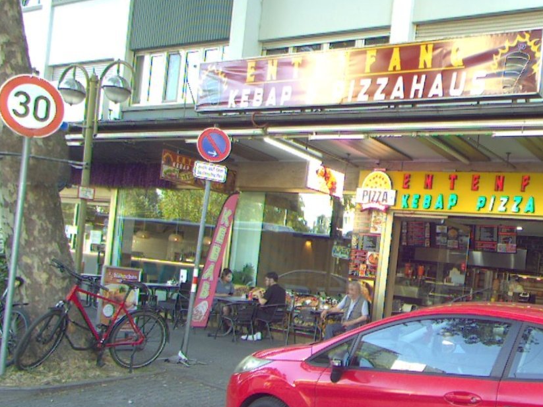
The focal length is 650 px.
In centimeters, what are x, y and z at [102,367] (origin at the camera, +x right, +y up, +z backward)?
(-189, -181, -777)

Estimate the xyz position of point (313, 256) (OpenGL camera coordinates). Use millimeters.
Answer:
(942, -1149, -14864)

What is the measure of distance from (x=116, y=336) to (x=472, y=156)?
5.78 meters

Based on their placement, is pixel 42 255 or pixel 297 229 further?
pixel 297 229

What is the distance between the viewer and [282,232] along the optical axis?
46.0 feet

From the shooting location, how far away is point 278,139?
34.2ft

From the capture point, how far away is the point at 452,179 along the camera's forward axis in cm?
1039

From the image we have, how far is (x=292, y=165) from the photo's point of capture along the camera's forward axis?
504 inches

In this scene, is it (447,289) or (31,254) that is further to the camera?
(447,289)

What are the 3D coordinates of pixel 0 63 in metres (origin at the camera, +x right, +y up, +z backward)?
(-2.71, 1.34, -7.69)

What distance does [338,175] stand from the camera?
1122 cm

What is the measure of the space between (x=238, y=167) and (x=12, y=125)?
22.2ft

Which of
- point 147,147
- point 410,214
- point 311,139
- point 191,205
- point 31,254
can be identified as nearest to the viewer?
point 31,254

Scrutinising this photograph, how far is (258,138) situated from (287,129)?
0.72 metres

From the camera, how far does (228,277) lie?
12.8 meters

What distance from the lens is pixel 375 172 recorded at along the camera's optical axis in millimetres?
11409

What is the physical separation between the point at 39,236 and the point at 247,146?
5.14 meters

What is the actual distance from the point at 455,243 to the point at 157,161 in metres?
6.79

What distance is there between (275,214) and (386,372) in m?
9.67

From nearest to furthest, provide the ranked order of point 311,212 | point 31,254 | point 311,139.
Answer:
1. point 31,254
2. point 311,139
3. point 311,212

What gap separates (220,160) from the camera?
876 cm

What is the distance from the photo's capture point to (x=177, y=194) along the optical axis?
17220 mm

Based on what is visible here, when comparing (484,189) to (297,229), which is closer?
(484,189)
